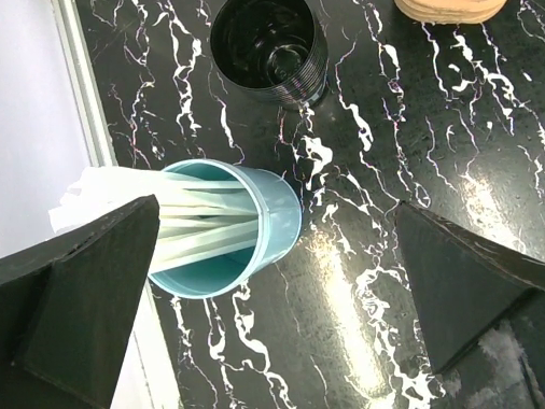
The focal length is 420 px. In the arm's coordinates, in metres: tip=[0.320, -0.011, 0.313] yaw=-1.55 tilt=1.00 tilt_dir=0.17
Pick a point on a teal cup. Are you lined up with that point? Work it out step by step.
Teal cup: at (211, 277)
Going straight down, the gripper lands at: (345, 207)
Offset right in the image ≈ -0.104 m
Offset up in the image ≈ -0.060 m
Image right, in the arm's axes = (cos(yaw), sin(yaw)) = (cos(-1.55), sin(-1.55)) = (0.021, -1.000)
Image up, in the arm's axes = (-sin(yaw), cos(yaw)) = (1.000, 0.021)
Move = offset right × image right + offset up × image up = -0.104 × (0.021, -1.000) + (-0.060) × (1.000, 0.021) = (-0.062, 0.103) m
Target = tip + move = (0.320, -0.011) + (-0.062, 0.103) = (0.258, 0.092) m
Length of the move = √((-0.062)² + 0.103²) = 0.120 m
Lined up (within 0.02 m)? 0.120 ≥ 0.02, so no
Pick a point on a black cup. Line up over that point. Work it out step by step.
Black cup: at (269, 47)
Going straight down, the gripper lands at: (345, 207)
Offset right in the image ≈ -0.068 m
Offset up in the image ≈ 0.155 m
Image right, in the arm's axes = (cos(yaw), sin(yaw)) = (cos(-1.55), sin(-1.55)) = (0.021, -1.000)
Image up, in the arm's axes = (-sin(yaw), cos(yaw)) = (1.000, 0.021)
Move = offset right × image right + offset up × image up = -0.068 × (0.021, -1.000) + 0.155 × (1.000, 0.021) = (0.154, 0.071) m
Target = tip + move = (0.320, -0.011) + (0.154, 0.071) = (0.474, 0.060) m
Length of the move = √(0.154² + 0.071²) = 0.170 m
Already lined up (within 0.02 m)? 0.170 ≥ 0.02, so no
